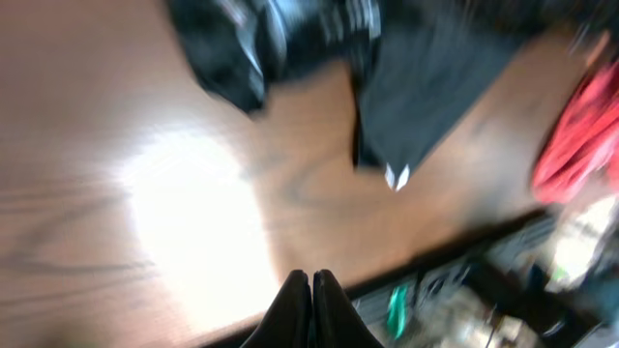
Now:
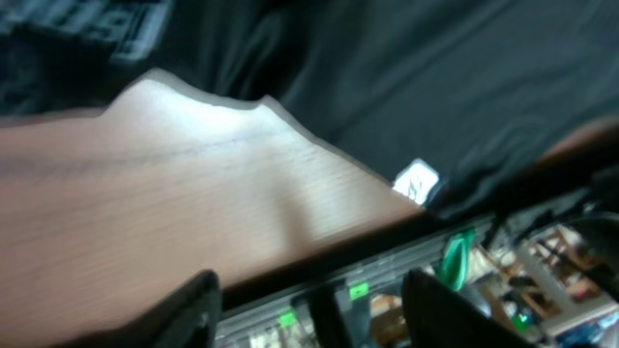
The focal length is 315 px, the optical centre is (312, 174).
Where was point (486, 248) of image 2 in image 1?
[413, 302]
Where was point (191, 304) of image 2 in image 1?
on the gripper
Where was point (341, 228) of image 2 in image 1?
hidden
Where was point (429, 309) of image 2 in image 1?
on the gripper
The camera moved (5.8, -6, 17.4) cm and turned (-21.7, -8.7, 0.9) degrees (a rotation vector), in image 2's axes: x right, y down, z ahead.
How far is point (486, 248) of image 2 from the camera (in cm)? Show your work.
In image 1: (413, 302)
Lens distortion: small
With the camera's turn undone = (413, 302) rotated by (21.7, 8.7, -0.9) degrees = (460, 178)
Disparity in y = 178 − 248 = -70 px
Pixels from centre = 178 − 174 = 4 px
Depth = (focal length × move down − pixels from centre × move ahead) / disparity = (315 × (-6) − 4 × 17.4) / (-70) = (-1890 − 69.6) / (-70) = -1959.6 / (-70) = 28.0 cm
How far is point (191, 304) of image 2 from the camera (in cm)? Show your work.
In image 1: it moves with the camera, so can't triangulate
Depth ≈ 7.5 cm
